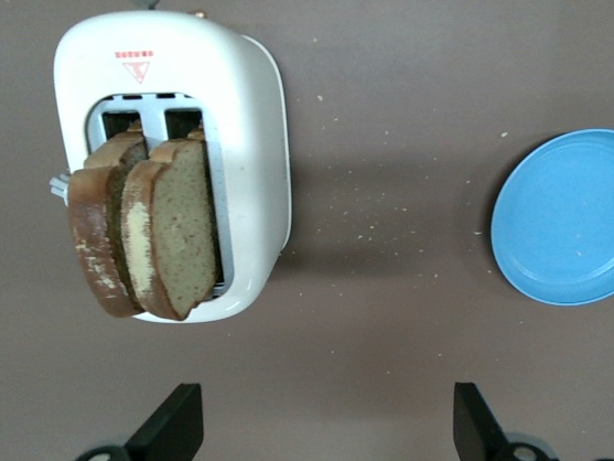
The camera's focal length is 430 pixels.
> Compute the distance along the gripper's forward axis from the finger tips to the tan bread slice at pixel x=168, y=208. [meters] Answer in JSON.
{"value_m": 0.089}
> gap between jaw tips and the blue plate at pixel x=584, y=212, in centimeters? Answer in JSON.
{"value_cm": 41.7}
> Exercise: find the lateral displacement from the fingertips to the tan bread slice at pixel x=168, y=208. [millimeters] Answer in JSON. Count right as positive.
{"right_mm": -99}
